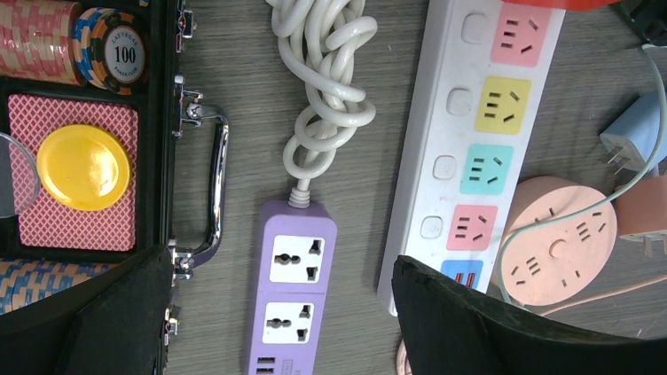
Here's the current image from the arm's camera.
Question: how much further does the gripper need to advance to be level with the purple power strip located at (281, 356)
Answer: Approximately 0.7 inches.

